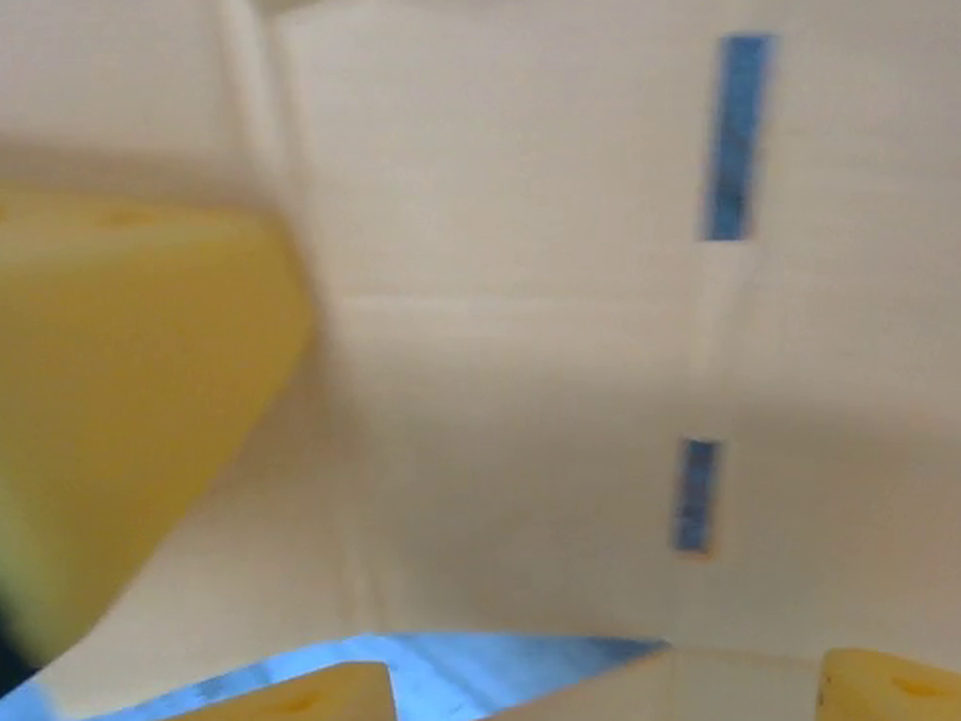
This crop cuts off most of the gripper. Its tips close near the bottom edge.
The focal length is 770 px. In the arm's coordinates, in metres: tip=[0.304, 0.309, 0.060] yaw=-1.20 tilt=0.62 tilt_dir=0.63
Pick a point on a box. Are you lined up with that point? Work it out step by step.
Box: at (910, 322)
Where the gripper would land if lowered straight down: (634, 658)
Offset right in the picture ≈ 0.038 m
Offset up in the picture ≈ 0.042 m
Picture right, in the arm's axes = (cos(yaw), sin(yaw)) = (cos(-1.20), sin(-1.20)) = (0.362, -0.932)
Picture up, in the arm's axes = (-sin(yaw), cos(yaw)) = (0.932, 0.362)
Move = offset right × picture right + offset up × picture up = 0.038 × (0.362, -0.932) + 0.042 × (0.932, 0.362) = (0.053, -0.020) m
New position = tip + move = (0.304, 0.309) + (0.053, -0.020) = (0.357, 0.289) m
Distance to move = √(0.053² + (-0.020)²) = 0.057 m
Lined up (within 0.02 m)? 0.057 ≥ 0.02, so no
